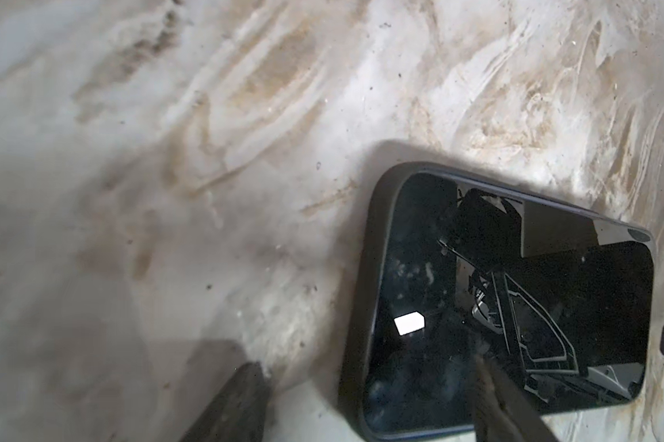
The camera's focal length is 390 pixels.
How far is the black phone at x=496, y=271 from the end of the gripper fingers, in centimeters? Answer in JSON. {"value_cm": 5.6}
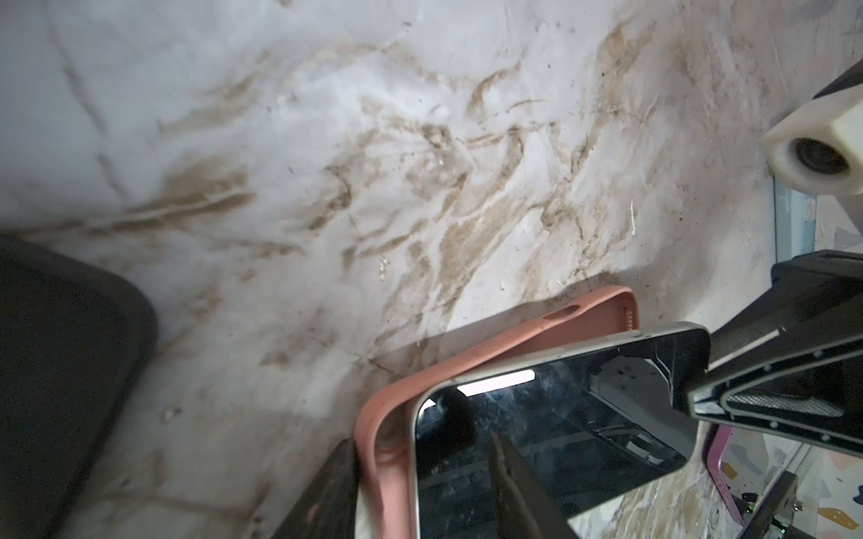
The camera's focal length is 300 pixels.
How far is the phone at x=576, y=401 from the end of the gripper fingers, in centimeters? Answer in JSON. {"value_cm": 6.5}
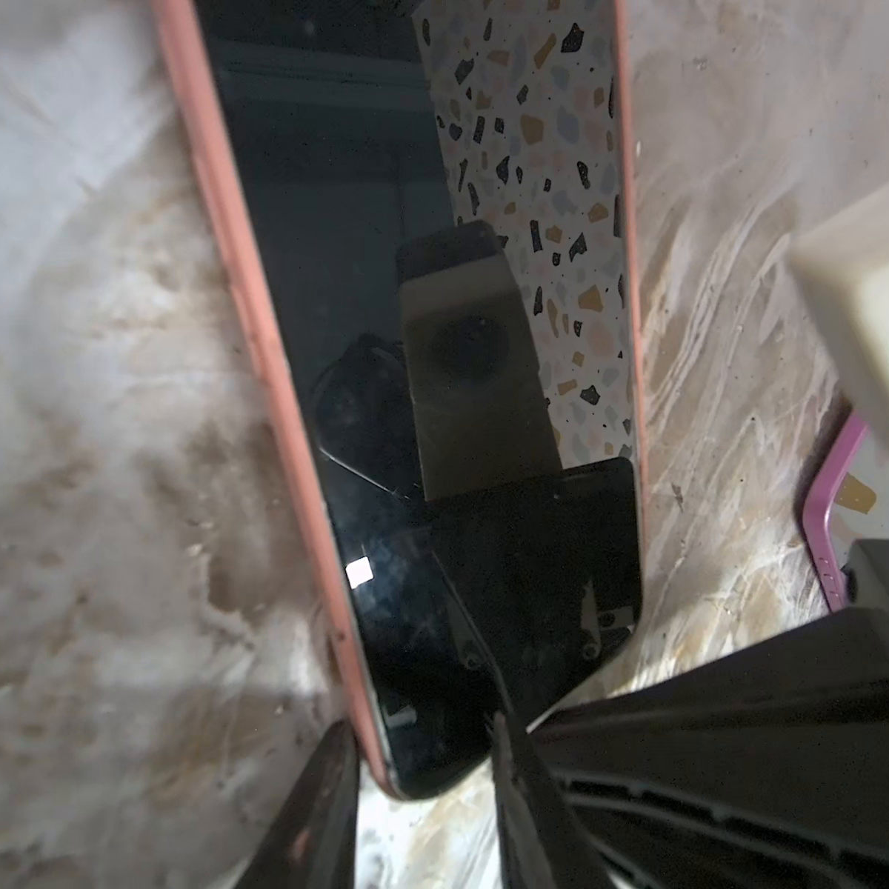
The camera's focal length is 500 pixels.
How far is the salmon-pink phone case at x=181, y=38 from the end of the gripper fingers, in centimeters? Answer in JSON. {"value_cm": 10.7}
